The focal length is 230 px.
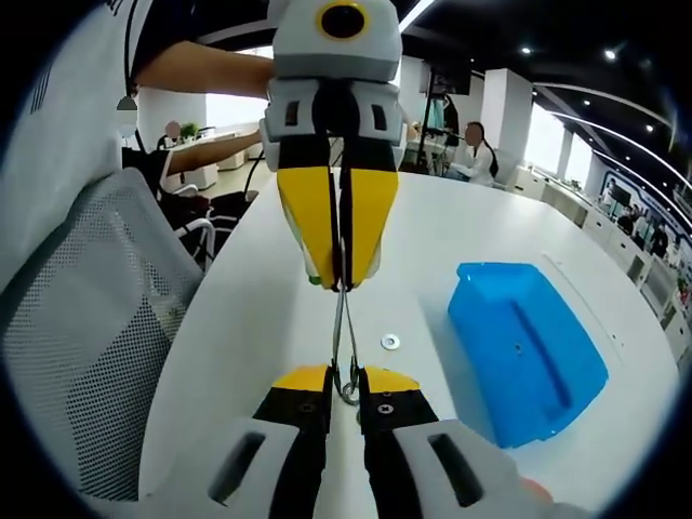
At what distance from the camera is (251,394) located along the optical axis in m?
0.14

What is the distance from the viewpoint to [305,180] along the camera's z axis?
3.35 inches

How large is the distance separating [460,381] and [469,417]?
0.03 m

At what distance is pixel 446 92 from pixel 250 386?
6.669ft

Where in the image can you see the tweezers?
(344, 325)

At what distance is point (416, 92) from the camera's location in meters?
2.98

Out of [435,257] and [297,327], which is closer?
[297,327]

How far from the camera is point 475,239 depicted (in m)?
0.35

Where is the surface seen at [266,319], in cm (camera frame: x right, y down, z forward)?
(-7.3, 4.9, 19.3)

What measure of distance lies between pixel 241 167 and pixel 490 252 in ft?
14.07

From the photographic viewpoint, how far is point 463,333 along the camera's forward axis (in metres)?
0.18

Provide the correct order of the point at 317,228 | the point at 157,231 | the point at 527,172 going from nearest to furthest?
the point at 317,228, the point at 157,231, the point at 527,172

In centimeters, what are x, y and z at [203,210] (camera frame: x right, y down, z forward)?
(-56.3, -21.3, 75.2)

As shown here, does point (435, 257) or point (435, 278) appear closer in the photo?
point (435, 278)

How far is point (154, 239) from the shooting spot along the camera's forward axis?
17.5 centimetres

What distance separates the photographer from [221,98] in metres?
3.04

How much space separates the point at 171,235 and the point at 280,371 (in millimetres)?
186

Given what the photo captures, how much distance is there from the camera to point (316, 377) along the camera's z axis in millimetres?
90
